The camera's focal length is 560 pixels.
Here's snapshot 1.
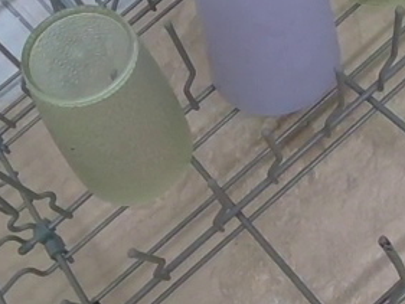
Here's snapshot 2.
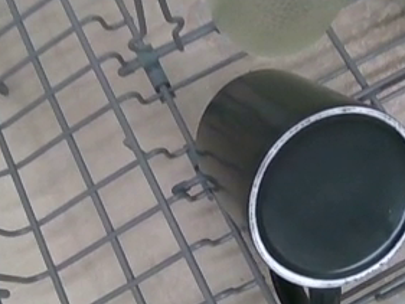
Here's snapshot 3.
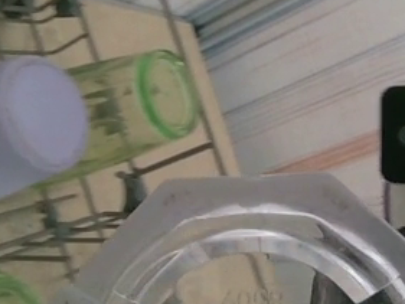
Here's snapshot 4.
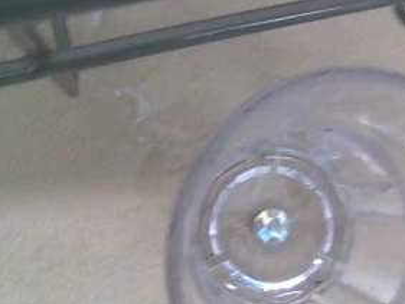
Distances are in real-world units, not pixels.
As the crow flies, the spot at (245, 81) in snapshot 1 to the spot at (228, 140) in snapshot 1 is 88 mm.
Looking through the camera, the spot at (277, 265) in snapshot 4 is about 205 mm away.
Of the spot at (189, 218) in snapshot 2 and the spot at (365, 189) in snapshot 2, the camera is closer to the spot at (365, 189) in snapshot 2.
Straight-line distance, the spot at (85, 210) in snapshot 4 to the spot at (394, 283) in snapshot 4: 117 mm.
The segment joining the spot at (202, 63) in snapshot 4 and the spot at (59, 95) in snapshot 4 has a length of 52 mm.
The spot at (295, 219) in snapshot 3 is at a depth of 89 mm.
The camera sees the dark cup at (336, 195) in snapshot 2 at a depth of 231 mm.
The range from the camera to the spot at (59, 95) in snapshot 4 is 201 mm.
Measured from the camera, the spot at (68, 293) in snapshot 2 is 356 mm away.
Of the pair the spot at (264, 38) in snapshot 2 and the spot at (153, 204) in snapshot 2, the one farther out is the spot at (153, 204) in snapshot 2.
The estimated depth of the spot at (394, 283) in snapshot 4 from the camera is 209 mm.
